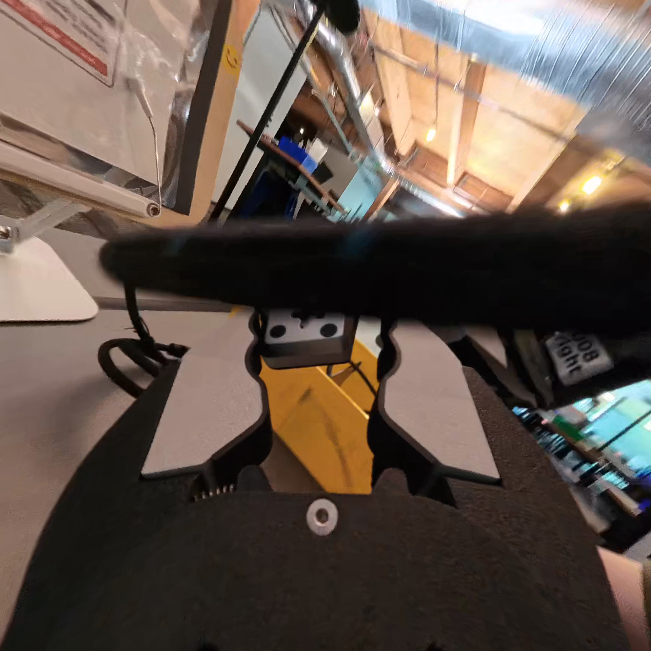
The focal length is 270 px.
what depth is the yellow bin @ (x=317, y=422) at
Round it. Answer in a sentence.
The camera is 29 cm from the yellow bin @ (x=317, y=422).
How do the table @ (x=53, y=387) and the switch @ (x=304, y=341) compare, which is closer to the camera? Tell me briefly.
Closer: the switch
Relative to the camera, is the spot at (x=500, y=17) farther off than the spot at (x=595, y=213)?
yes
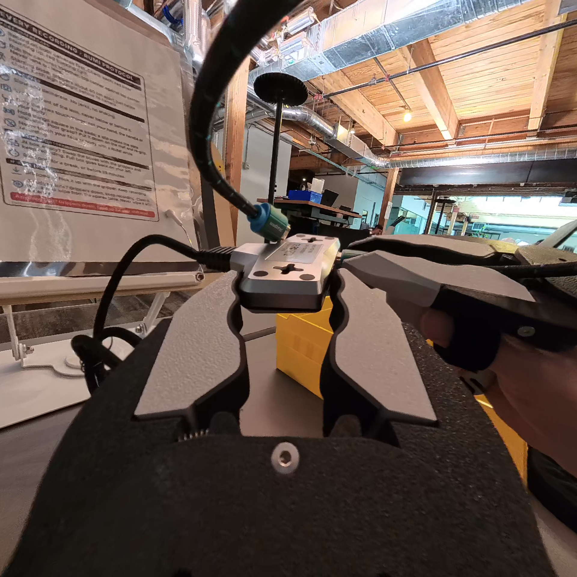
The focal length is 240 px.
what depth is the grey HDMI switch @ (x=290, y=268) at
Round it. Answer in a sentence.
The camera is 12 cm from the grey HDMI switch @ (x=290, y=268).
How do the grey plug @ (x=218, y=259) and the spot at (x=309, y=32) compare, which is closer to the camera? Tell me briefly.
Closer: the grey plug @ (x=218, y=259)
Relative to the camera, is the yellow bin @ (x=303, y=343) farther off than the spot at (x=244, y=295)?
yes
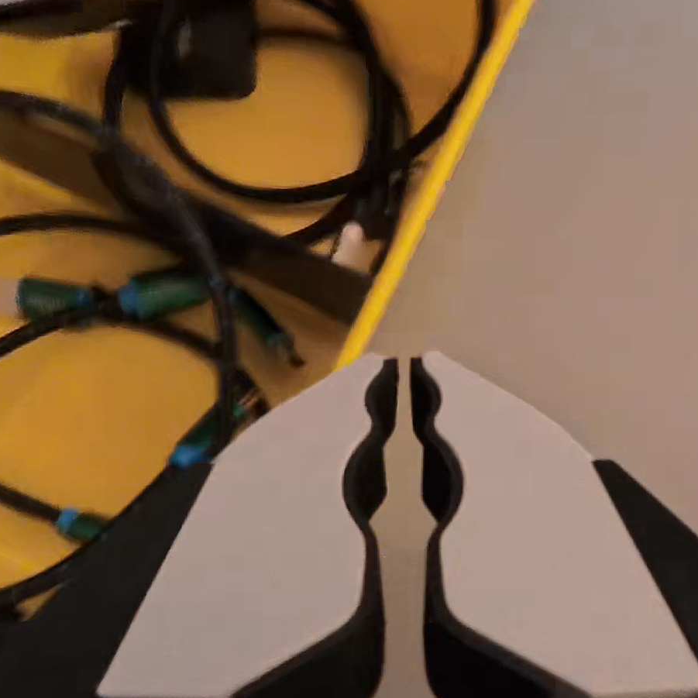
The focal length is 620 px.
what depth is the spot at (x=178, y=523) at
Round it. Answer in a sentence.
The camera is 9 cm from the spot at (x=178, y=523).
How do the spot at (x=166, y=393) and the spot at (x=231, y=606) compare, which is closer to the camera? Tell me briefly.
Closer: the spot at (x=231, y=606)
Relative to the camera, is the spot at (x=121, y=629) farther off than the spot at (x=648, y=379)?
no
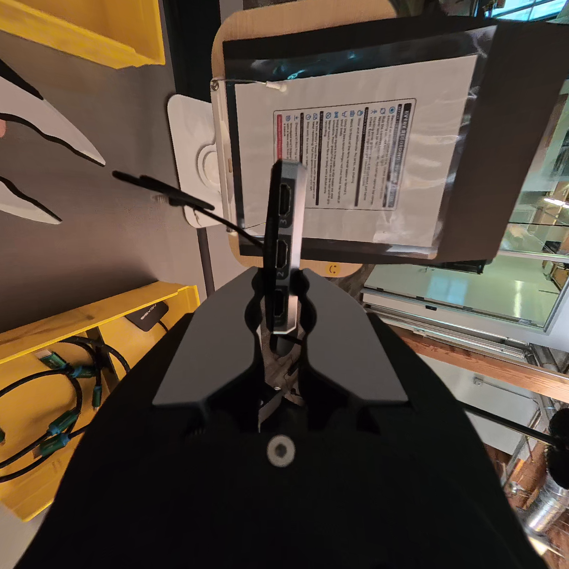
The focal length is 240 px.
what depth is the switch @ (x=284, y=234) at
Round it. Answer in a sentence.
The camera is 12 cm from the switch @ (x=284, y=234).
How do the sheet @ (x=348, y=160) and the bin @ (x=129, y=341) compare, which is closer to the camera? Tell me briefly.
Closer: the sheet
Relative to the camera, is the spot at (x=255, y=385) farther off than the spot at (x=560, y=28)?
no
